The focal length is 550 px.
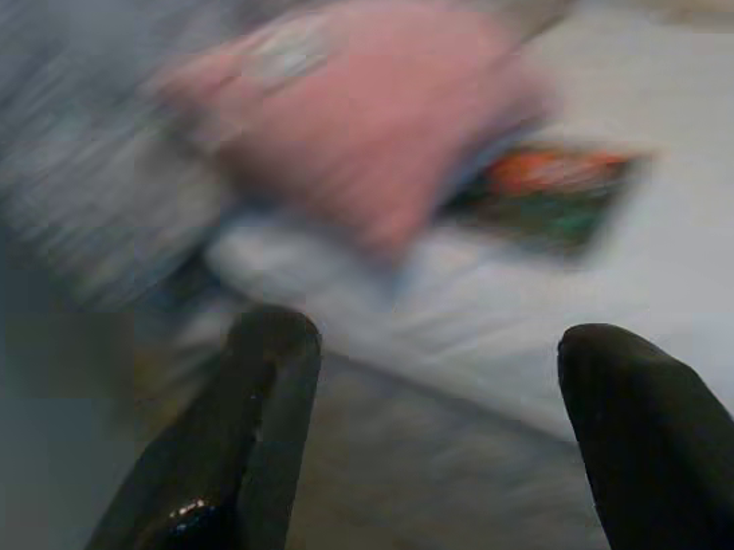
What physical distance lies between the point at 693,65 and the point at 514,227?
579mm

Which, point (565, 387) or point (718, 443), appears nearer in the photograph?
point (718, 443)

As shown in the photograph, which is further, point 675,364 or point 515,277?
point 515,277

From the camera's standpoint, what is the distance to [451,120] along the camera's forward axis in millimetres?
505

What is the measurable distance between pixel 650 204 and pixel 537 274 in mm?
154

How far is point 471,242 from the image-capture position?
0.49 m

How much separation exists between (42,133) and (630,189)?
520mm

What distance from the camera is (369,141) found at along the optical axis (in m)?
0.46

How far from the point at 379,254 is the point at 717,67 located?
705 millimetres

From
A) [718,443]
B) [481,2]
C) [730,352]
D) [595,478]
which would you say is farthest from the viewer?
[481,2]

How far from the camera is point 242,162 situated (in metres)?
0.49

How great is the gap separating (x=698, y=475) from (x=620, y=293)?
1.336ft

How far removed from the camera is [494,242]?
483 mm

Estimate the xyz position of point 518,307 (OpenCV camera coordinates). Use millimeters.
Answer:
(125, 27, 445)

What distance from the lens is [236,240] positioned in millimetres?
522

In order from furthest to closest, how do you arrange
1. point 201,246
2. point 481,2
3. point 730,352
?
point 481,2 > point 201,246 > point 730,352

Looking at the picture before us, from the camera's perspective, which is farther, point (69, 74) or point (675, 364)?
point (69, 74)

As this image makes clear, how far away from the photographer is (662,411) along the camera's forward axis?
67 mm

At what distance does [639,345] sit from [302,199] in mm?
408

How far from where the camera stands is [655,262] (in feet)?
1.47

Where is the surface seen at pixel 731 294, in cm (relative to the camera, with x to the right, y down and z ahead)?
(28.5, 1.5, 41.1)

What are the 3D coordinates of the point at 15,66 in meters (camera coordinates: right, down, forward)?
(-0.261, -0.155, 0.425)

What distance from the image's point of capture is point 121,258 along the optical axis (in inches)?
18.26
